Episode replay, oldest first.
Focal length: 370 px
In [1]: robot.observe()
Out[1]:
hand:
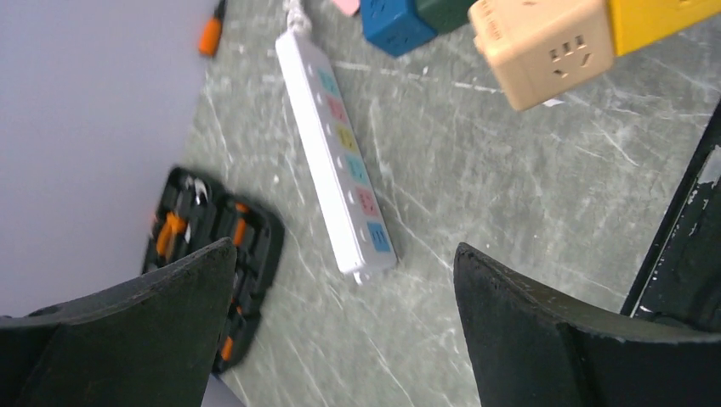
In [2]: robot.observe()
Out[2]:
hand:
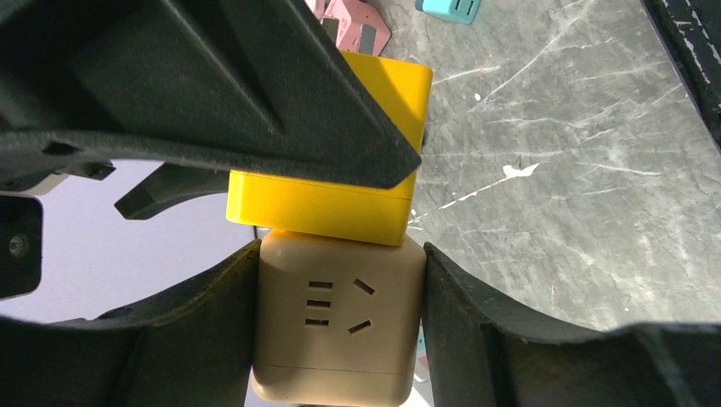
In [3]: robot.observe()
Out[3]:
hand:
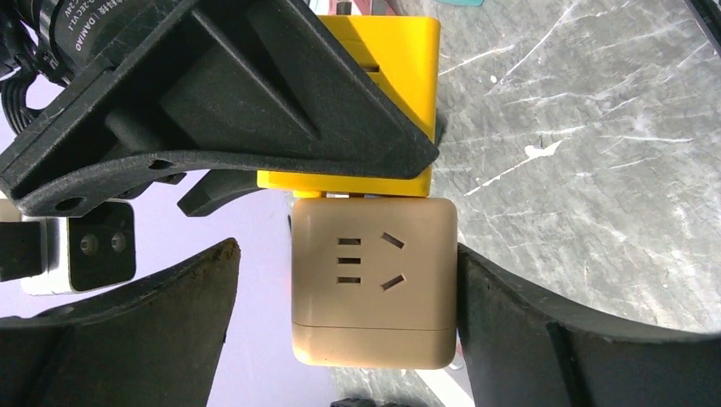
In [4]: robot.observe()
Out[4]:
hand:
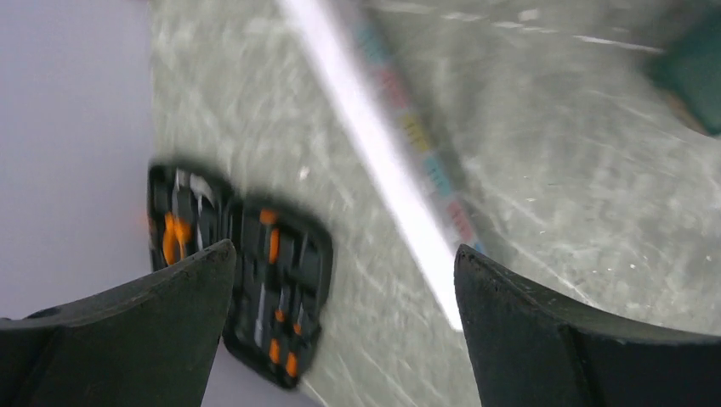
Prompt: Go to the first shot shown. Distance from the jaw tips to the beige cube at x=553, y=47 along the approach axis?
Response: Roughly 10.4 cm ahead of the tips.

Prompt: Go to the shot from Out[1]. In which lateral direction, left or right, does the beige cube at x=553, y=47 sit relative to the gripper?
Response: Right!

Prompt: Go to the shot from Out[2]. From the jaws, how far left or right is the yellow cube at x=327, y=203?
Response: Should be 0.4 cm left.

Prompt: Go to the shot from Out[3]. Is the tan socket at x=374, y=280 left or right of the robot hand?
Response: Pretty sure it's right.

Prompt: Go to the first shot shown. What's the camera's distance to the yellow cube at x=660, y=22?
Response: Maybe 17.9 cm.

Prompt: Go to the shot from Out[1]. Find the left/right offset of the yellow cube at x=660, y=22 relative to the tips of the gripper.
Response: Should be 15.4 cm right.

